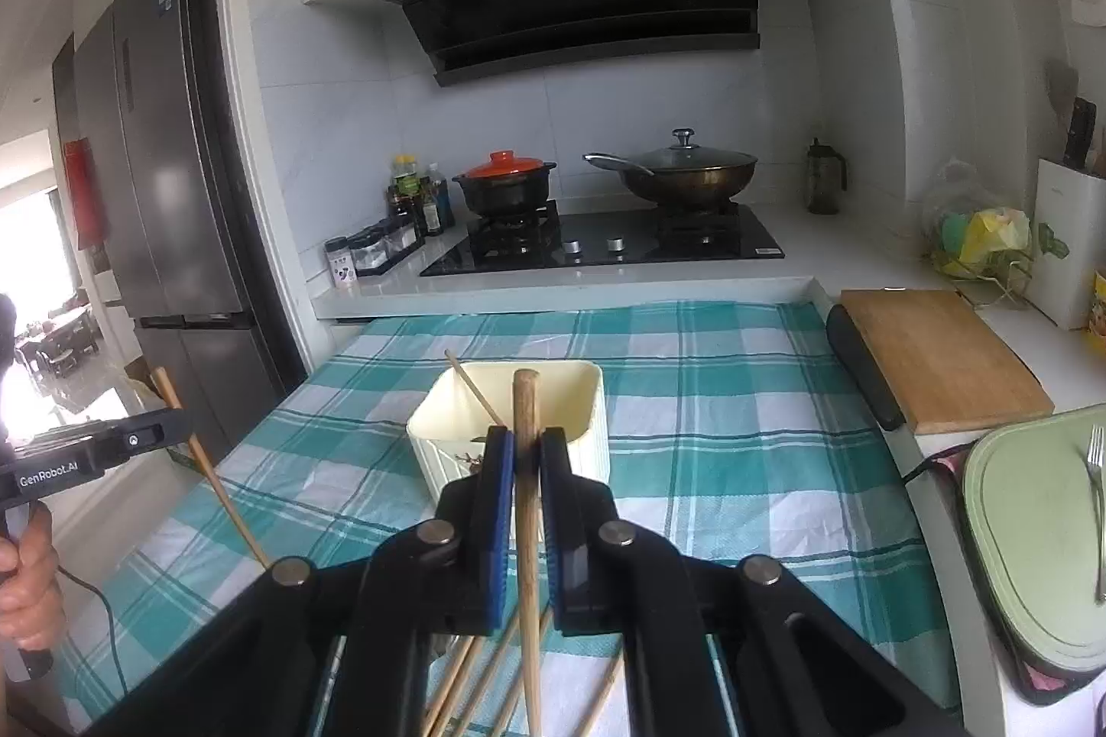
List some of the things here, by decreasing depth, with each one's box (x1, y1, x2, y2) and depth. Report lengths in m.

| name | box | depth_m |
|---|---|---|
| black gas stove | [421, 202, 783, 276] | 1.080 |
| black pot | [454, 162, 556, 218] | 1.045 |
| cream plastic container | [407, 360, 610, 503] | 0.441 |

